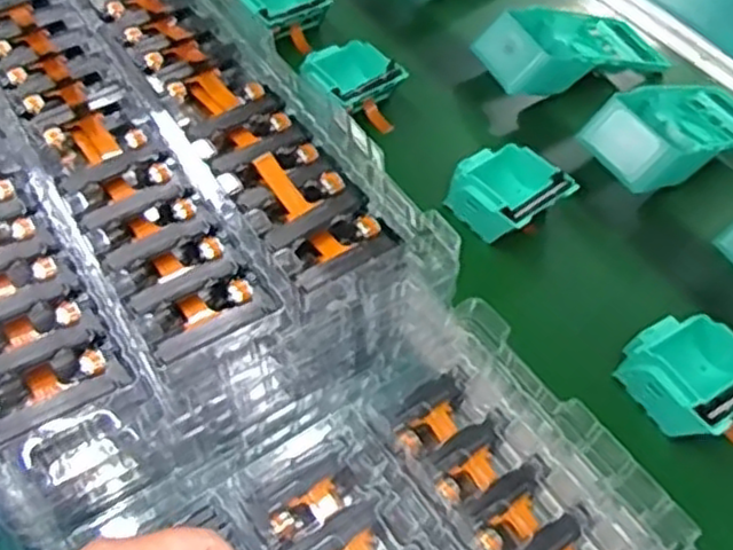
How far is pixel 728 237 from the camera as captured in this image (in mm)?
606

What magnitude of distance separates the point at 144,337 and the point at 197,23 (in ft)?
0.860

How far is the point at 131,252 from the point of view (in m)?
0.418

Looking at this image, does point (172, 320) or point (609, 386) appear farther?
point (609, 386)

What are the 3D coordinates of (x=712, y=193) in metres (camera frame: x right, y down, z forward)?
(0.297, -0.071, 0.674)

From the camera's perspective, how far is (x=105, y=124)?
0.482 m

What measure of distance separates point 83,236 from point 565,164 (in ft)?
1.460

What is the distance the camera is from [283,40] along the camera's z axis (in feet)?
2.455

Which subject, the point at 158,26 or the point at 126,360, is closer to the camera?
the point at 126,360

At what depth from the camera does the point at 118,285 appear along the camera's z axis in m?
0.402

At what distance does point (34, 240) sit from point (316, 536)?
220 millimetres

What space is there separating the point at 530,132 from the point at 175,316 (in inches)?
16.96

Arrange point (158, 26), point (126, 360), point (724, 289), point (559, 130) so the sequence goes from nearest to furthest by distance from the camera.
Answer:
point (126, 360), point (158, 26), point (724, 289), point (559, 130)

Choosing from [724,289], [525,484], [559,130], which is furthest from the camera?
[559,130]

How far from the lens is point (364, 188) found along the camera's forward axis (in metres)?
0.448

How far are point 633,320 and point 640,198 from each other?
0.420 feet

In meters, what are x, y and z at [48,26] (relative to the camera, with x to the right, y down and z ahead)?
(-0.224, -0.175, 0.519)

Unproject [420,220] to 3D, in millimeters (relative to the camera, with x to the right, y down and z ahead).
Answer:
(31, -32, 447)

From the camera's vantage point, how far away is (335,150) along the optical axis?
466mm

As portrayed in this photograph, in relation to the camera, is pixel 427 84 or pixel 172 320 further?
pixel 427 84

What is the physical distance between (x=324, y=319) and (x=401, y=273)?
52 mm

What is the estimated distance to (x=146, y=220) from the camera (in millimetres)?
434

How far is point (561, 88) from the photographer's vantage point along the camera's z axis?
0.724 m
